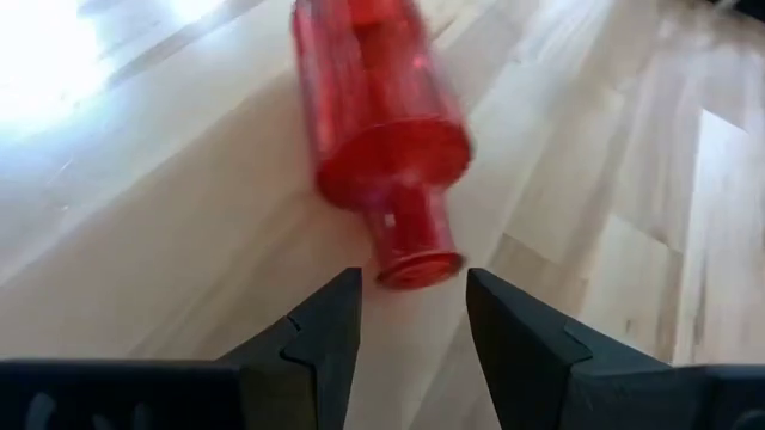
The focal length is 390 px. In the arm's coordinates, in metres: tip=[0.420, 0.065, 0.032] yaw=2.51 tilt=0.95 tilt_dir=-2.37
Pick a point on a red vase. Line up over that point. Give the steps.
Red vase: pixel (386, 129)
Going straight down, the gripper lands at: (388, 328)
Error right in the image ≈ -0.014 m
Error up in the image ≈ 0.039 m
Image right, in the arm's axes = (cos(yaw), sin(yaw)) = (cos(2.51), sin(2.51)) = (-0.807, 0.590)
Image up, in the arm's axes = (-sin(yaw), cos(yaw)) = (-0.590, -0.807)
Move = error right * image right + error up * image up = -0.014 * (-0.807, 0.590) + 0.039 * (-0.590, -0.807) = (-0.012, -0.040) m
Target = tip + move = (0.420, 0.065) + (-0.012, -0.040) = (0.408, 0.025) m
Distance to move = sqrt((-0.012)^2 + (-0.040)^2) = 0.042 m
Lined up already (within 0.02 m)? 0.042 >= 0.02, so no
